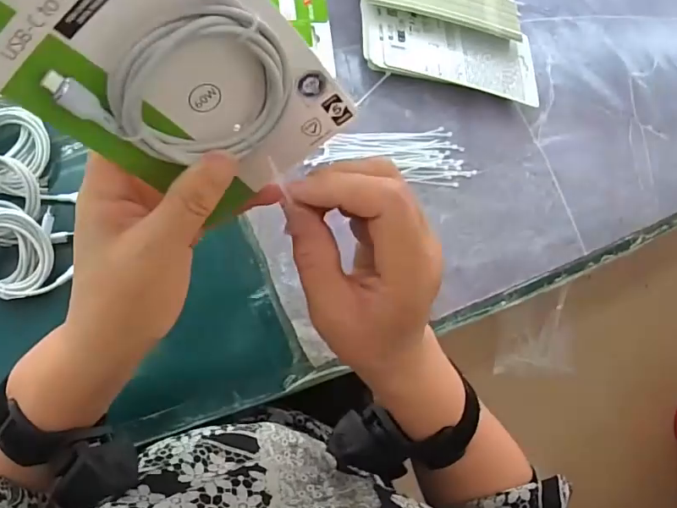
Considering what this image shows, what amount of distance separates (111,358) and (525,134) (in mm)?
501

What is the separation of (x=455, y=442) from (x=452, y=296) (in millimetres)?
187

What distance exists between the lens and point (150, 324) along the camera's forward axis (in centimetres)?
23.1

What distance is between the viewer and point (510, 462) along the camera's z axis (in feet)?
1.13

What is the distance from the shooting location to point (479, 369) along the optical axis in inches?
50.56

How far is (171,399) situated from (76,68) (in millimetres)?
315

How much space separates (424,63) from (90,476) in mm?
476

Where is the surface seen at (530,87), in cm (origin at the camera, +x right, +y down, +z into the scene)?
(22.5, -18.9, 54.0)

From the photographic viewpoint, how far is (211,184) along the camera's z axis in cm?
22.5

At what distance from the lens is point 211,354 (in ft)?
1.40

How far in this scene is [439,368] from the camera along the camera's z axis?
0.30 meters

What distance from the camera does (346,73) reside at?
521 mm

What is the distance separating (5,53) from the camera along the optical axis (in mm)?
154

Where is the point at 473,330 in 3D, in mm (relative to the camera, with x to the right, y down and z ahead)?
(340, 176, 1249)

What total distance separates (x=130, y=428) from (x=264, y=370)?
127 millimetres

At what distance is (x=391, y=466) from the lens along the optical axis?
0.36 meters

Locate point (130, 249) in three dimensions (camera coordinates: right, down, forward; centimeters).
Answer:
(-9.1, -0.3, 21.7)
